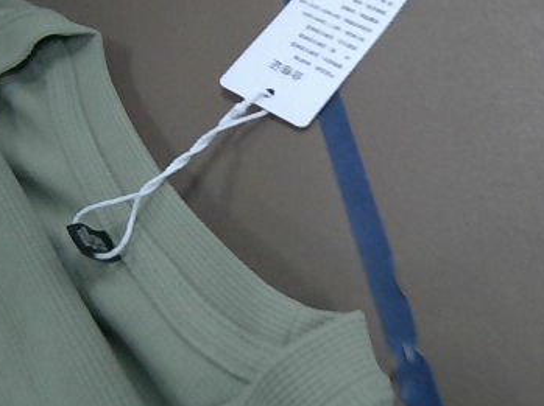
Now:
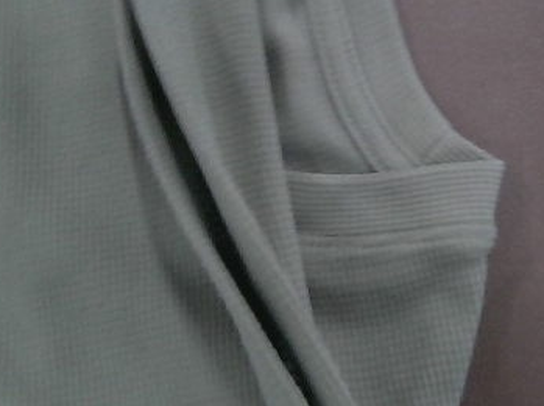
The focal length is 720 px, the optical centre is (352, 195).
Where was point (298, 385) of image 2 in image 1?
out of view
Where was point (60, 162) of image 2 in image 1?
out of view
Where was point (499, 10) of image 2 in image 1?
out of view
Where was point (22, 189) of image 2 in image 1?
out of view
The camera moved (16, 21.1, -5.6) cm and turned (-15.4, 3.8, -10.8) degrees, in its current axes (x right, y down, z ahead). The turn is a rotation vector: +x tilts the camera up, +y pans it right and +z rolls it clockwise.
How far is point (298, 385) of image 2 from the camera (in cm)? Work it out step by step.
Match in image 1: out of view, so can't triangulate
Estimated depth ~ 18.3 cm
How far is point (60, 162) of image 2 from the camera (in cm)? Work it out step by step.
Match in image 1: out of view, so can't triangulate
Estimated depth ~ 21.6 cm
